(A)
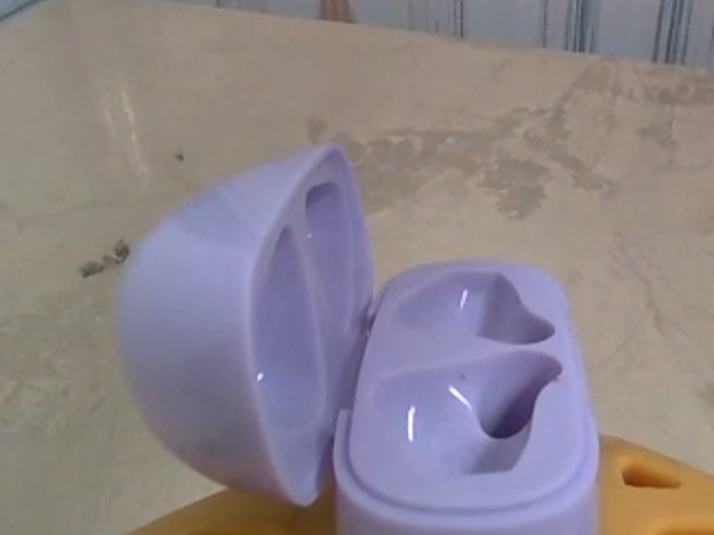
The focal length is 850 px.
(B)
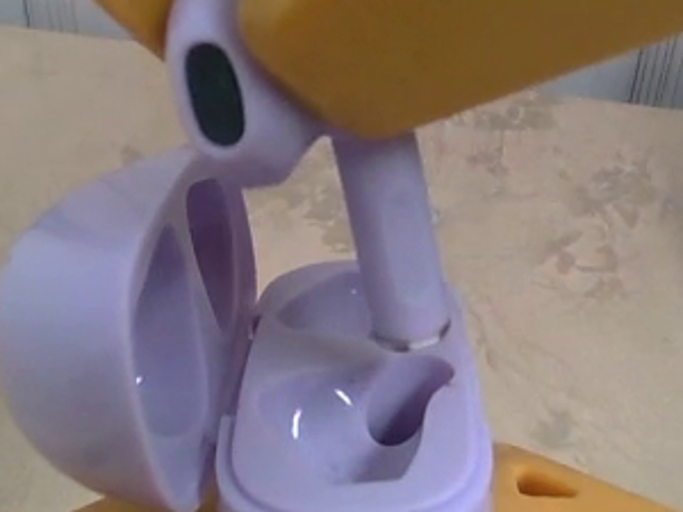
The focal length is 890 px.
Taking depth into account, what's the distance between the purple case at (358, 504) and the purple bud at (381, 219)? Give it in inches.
About 0.9 inches, straight-line.

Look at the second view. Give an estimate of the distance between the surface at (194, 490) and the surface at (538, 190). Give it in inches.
About 19.1 inches, straight-line.

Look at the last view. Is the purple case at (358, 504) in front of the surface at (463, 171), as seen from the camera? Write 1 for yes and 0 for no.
1

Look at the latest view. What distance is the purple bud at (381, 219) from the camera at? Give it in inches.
The purple bud at (381, 219) sits about 2.8 inches away.

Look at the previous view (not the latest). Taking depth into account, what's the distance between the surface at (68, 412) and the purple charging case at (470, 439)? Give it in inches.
roughly 13.5 inches

